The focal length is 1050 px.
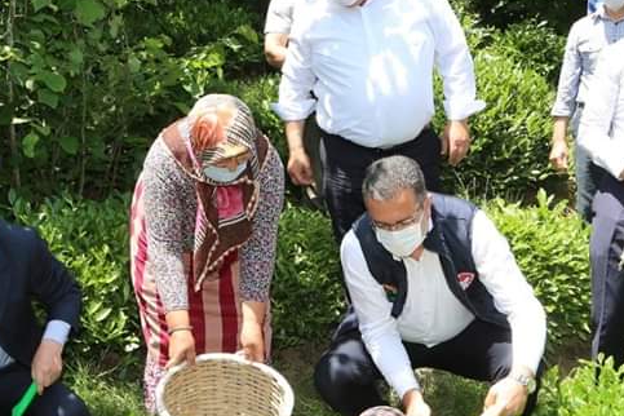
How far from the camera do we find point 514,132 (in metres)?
7.24

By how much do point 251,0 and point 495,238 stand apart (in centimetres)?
661

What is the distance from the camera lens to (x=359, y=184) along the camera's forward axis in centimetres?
484

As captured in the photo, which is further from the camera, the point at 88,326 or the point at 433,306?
the point at 88,326

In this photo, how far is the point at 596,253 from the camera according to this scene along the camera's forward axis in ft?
14.8

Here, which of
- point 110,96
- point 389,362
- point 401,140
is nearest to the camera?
point 389,362

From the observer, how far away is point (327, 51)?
4.77 meters

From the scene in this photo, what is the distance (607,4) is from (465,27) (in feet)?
12.4

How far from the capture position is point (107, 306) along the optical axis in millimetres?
5025

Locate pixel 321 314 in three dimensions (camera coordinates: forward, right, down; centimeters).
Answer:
(539, 4, 54)

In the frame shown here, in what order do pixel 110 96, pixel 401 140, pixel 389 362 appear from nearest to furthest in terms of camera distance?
pixel 389 362 < pixel 401 140 < pixel 110 96

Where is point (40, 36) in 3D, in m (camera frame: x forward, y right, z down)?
(5.09, -1.33, -0.84)

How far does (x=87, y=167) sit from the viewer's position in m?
6.02

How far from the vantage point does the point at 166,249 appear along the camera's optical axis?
164 inches

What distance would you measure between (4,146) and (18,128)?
0.15 metres

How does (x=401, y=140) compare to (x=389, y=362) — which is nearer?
(x=389, y=362)

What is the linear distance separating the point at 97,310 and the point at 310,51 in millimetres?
1580

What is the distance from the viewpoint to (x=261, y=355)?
4.31 m

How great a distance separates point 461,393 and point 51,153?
2575mm

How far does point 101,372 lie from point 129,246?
2.08 ft

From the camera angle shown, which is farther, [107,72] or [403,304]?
[107,72]

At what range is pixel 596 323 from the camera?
463cm

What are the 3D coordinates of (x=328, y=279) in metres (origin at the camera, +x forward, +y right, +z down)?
(5.40, 0.08, 0.37)
